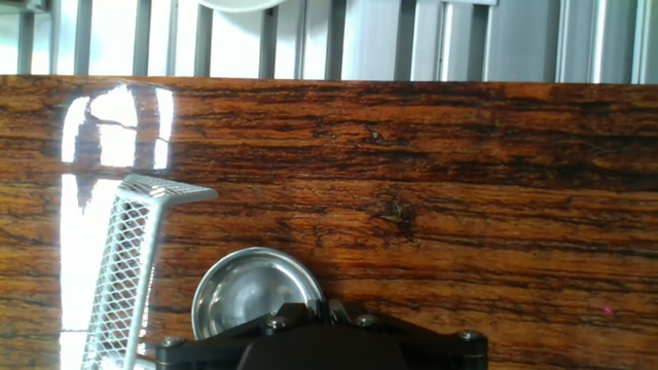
Question: Distance, the surface at (508, 119) to the surface at (219, 272) (cm)?
Answer: 18.0 cm

Question: camera to the surface at (219, 272) longer than camera to the surface at (67, 217)?
Answer: nope

Question: What's the camera depth reading for the surface at (44, 226) (cm)?
Answer: 29.8 cm

